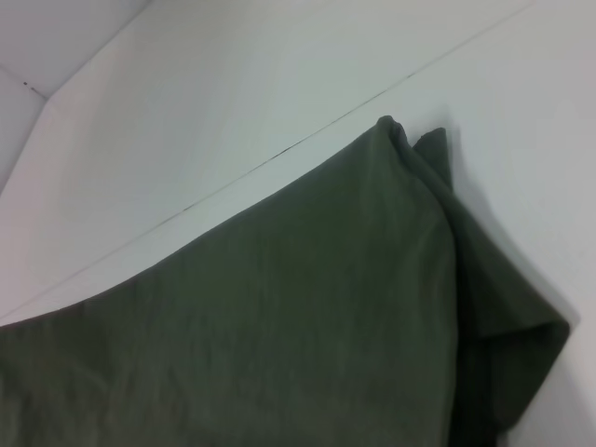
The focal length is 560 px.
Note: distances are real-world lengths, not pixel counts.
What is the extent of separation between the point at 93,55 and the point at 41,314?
65.6 centimetres

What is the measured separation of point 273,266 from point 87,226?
0.350 m

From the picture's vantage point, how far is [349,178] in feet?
1.208

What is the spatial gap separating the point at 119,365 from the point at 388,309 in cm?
24.0

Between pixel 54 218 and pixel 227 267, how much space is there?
0.427 m

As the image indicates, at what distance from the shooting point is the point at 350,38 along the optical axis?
0.470m

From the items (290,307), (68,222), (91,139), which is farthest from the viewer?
(91,139)

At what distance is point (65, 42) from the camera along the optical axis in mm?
1069

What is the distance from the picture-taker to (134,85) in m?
0.813

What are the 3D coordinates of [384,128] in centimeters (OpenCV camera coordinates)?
(5.1, -6.2, 35.8)

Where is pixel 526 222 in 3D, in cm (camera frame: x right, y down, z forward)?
(10.5, -0.2, 26.8)

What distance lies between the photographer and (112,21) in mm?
1025

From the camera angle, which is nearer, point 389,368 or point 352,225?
point 389,368

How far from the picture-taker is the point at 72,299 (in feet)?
1.850

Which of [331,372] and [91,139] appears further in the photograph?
[91,139]

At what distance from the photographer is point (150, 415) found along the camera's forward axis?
1.224 ft

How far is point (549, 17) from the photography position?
32.9 centimetres

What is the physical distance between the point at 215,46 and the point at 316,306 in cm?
45.3

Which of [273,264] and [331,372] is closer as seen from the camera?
[331,372]

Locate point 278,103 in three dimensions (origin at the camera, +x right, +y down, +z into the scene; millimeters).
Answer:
(-21, -107, 493)

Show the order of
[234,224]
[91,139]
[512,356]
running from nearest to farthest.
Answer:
[512,356] → [234,224] → [91,139]

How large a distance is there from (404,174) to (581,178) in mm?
95

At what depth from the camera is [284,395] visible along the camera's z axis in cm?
30.5
